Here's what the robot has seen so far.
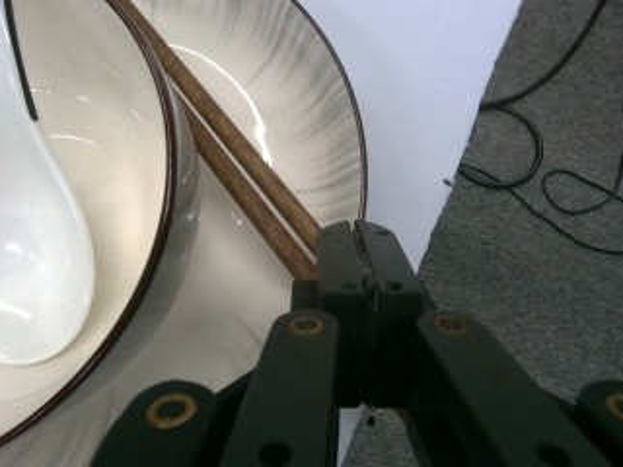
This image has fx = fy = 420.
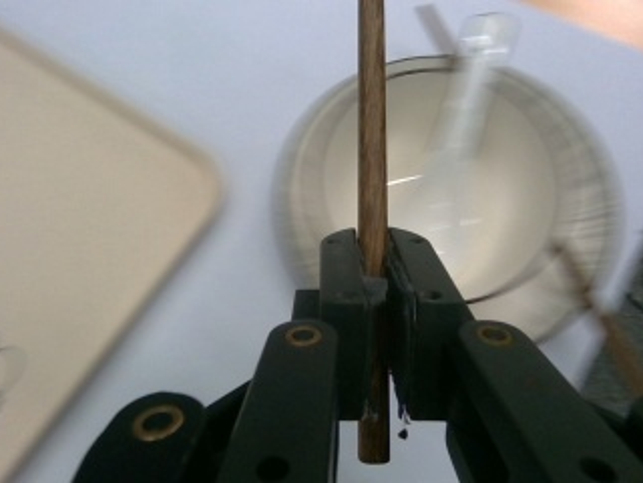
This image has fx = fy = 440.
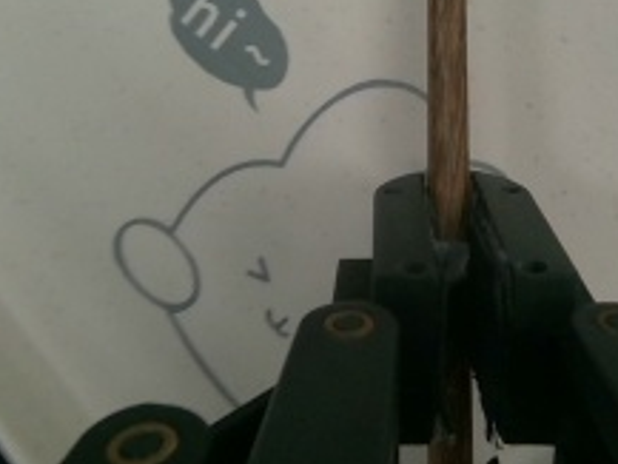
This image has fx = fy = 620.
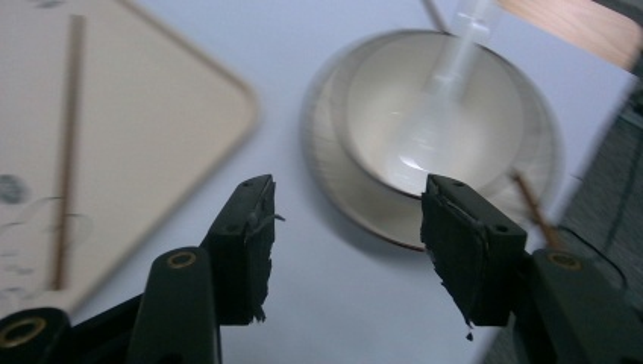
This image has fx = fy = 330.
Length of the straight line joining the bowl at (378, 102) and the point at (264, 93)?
107 mm.
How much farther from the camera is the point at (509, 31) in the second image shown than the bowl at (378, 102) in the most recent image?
80 mm.
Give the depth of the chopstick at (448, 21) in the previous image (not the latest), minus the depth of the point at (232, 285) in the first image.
-45 mm.
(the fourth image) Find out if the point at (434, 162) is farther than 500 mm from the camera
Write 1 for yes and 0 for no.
0
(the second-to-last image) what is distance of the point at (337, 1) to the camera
125 mm.
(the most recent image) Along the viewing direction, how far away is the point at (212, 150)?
262 mm.
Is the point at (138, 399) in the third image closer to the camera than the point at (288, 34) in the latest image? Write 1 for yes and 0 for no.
1
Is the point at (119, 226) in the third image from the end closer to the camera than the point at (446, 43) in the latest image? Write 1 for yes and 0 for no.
0
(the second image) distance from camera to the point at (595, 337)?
239 mm.
